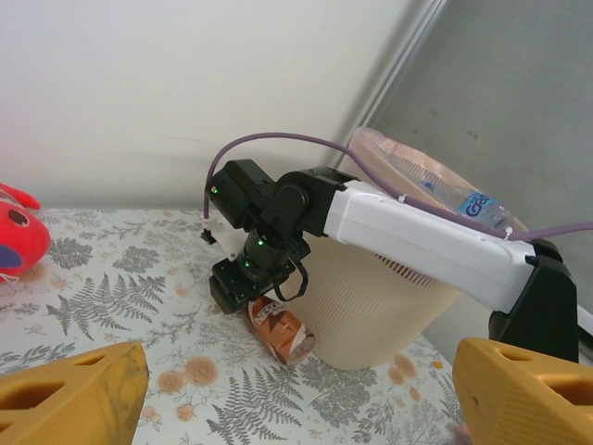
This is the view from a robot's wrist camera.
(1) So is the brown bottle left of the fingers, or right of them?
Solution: left
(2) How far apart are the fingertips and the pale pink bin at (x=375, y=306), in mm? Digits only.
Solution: 418
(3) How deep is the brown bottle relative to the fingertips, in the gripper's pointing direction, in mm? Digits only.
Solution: 324
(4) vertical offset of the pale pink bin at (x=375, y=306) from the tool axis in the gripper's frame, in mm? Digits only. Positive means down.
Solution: 240
